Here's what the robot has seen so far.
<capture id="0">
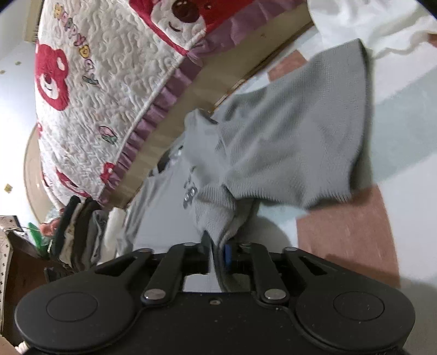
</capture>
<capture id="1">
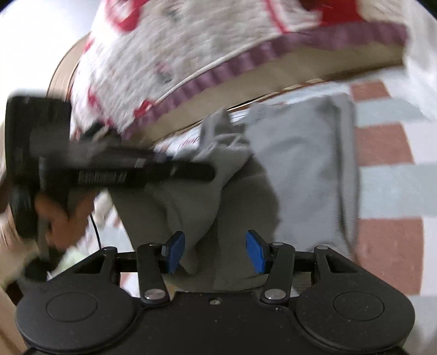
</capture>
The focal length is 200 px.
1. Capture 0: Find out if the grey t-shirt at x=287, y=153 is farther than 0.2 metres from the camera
No
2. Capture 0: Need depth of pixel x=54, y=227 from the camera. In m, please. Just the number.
0.933
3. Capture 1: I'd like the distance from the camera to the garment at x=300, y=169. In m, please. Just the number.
0.222
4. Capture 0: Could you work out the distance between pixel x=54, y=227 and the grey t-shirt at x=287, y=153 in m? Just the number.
1.310
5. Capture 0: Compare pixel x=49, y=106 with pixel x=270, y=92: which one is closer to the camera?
pixel x=270, y=92
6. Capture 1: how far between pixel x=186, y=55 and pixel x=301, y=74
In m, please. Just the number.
0.274
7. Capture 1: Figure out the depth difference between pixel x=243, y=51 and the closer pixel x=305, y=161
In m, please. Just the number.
0.135
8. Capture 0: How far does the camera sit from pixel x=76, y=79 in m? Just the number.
0.367
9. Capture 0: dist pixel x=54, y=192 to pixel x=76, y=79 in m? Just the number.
0.903
